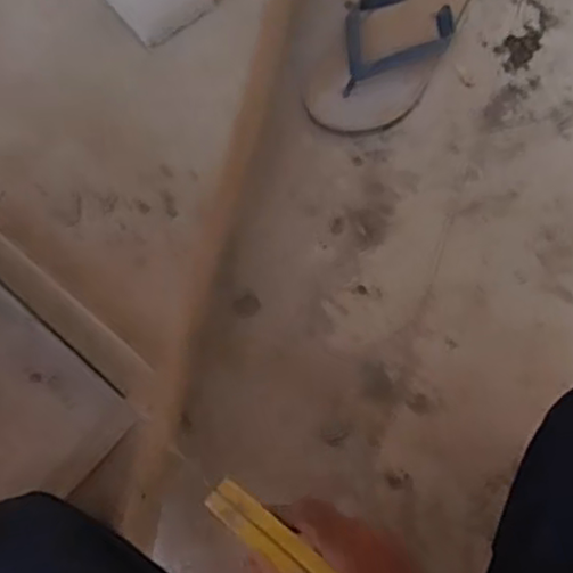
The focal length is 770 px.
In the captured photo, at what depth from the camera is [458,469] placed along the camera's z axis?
0.79 meters

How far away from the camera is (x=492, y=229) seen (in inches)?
33.20

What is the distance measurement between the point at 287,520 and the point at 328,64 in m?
0.58

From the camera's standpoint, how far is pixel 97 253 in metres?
0.67

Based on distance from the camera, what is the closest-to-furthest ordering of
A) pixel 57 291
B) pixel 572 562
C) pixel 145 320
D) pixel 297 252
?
pixel 572 562, pixel 57 291, pixel 145 320, pixel 297 252

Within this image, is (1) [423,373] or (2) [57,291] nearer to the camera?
(2) [57,291]

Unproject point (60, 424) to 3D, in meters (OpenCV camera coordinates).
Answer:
(-0.160, 0.098, 0.551)

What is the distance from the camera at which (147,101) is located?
701mm

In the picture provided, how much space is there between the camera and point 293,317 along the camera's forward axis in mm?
818

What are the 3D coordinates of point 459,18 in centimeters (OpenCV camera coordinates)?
(19.8, -30.4, 90.3)

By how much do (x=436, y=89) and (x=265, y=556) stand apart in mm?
628

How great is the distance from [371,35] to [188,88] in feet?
0.85

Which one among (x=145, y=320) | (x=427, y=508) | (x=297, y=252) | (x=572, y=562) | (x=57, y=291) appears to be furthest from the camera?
(x=297, y=252)

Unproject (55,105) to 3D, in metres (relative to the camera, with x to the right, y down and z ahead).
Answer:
(-0.204, -0.159, 0.712)

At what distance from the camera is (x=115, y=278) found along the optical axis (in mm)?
665

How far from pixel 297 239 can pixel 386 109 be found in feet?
0.59

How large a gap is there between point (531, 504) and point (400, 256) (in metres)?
0.35

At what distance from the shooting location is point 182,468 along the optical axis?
757 millimetres

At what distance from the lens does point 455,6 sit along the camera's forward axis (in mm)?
902

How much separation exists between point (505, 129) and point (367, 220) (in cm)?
19.0

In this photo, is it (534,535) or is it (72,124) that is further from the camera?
(72,124)

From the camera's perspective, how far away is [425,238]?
2.769 feet
